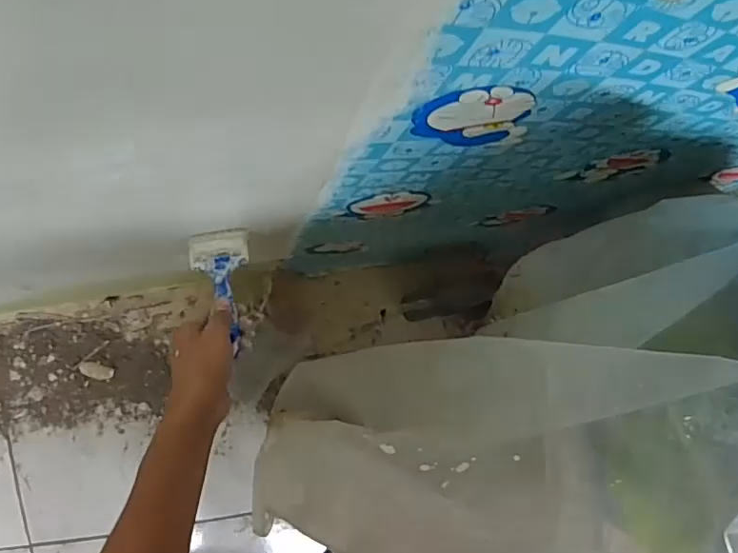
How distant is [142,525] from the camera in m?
0.41

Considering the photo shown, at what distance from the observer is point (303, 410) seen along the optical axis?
2.662 feet

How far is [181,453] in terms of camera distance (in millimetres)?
445

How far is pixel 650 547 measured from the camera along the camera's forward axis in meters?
0.23

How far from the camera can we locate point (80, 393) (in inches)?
38.18

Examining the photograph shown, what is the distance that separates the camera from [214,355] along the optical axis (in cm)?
50.0

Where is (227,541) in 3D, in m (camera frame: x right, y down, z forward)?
(-0.262, 0.515, 1.032)

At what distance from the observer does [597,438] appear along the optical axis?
268 mm

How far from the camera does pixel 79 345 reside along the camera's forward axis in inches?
38.71

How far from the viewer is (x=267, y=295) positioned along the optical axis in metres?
1.04
